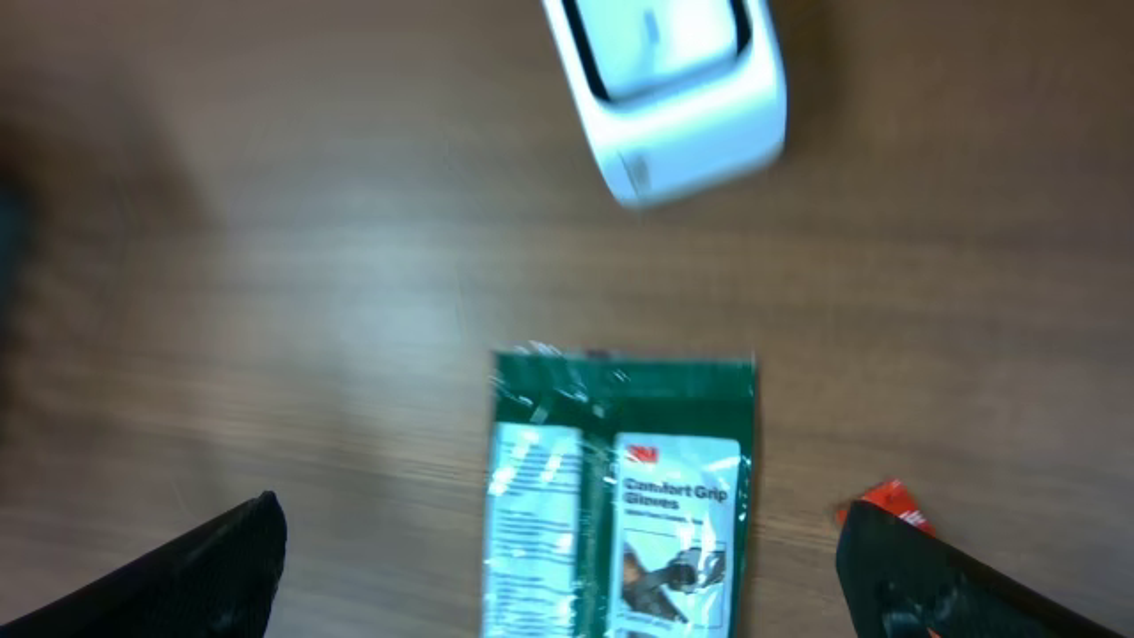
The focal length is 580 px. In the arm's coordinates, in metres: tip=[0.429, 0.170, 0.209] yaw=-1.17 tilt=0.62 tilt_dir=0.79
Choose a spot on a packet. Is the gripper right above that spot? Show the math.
Packet: at (624, 433)
Where the gripper would land: (666, 442)
Error right in the image ≈ -0.021 m
Error up in the image ≈ 0.004 m
Image right, in the arm's axes = (cos(yaw), sin(yaw)) = (cos(-1.17), sin(-1.17)) = (0.390, -0.921)
Image up, in the arm's axes = (-sin(yaw), cos(yaw)) = (0.921, 0.390)
Move = error right × image right + error up × image up = -0.021 × (0.390, -0.921) + 0.004 × (0.921, 0.390) = (-0.005, 0.021) m
New position = tip + move = (0.429, 0.170) + (-0.005, 0.021) = (0.424, 0.191) m
Length of the move = √((-0.005)² + 0.021²) = 0.022 m
Lined up (within 0.02 m)? 0.022 ≥ 0.02, so no
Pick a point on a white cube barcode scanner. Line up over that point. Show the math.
White cube barcode scanner: at (670, 61)
Where the gripper would land: (666, 442)
Error right in the image ≈ 0.010 m
Error up in the image ≈ 0.166 m
Image right, in the arm's axes = (cos(yaw), sin(yaw)) = (cos(-1.17), sin(-1.17)) = (0.390, -0.921)
Image up, in the arm's axes = (-sin(yaw), cos(yaw)) = (0.921, 0.390)
Move = error right × image right + error up × image up = 0.010 × (0.390, -0.921) + 0.166 × (0.921, 0.390) = (0.157, 0.056) m
New position = tip + move = (0.429, 0.170) + (0.157, 0.056) = (0.586, 0.226) m
Length of the move = √(0.157² + 0.056²) = 0.167 m
Already lined up (within 0.02 m)? 0.167 ≥ 0.02, so no
